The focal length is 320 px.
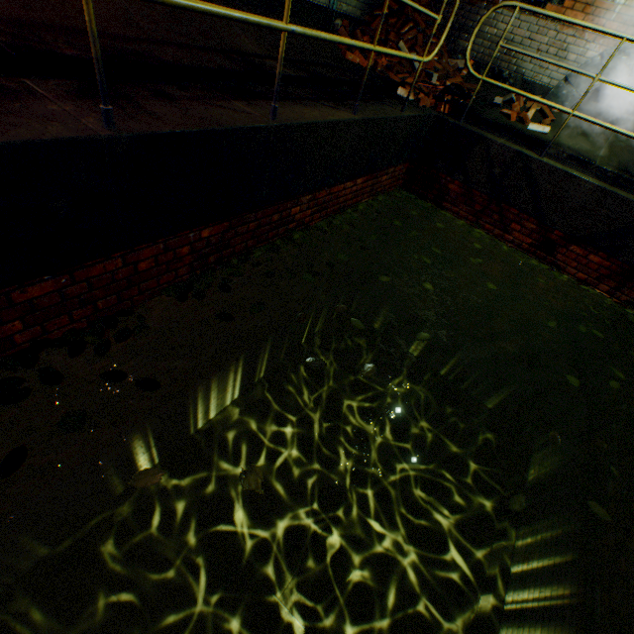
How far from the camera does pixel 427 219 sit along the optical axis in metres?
5.65

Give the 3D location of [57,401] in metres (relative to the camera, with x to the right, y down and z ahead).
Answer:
(-1.97, 0.65, 2.42)

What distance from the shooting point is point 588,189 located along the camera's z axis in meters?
4.18

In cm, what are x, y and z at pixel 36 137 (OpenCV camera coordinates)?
(-125, -80, 141)

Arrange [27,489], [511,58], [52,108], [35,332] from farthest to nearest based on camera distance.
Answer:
[511,58] → [27,489] → [35,332] → [52,108]

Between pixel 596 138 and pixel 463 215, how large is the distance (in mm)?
2511

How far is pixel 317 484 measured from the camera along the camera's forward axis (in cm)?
551

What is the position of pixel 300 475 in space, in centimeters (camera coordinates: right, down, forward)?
(-28, 275, 551)

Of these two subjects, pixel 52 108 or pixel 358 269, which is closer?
pixel 52 108

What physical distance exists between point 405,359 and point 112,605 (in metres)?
6.09

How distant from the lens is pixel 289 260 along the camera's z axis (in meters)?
4.04

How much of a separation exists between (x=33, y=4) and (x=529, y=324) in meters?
6.90

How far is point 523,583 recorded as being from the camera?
4230 mm

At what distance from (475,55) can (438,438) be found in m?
7.42

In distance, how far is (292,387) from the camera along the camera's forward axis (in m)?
6.20

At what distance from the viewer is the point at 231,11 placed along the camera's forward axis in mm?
1782

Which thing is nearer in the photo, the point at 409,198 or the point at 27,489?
the point at 27,489

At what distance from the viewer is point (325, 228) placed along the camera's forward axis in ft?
13.0

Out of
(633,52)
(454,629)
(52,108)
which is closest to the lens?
(52,108)

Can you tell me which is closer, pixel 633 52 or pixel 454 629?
pixel 454 629

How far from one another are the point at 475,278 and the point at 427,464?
3657 millimetres

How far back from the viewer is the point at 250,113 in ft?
8.05

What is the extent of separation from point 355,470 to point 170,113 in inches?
232
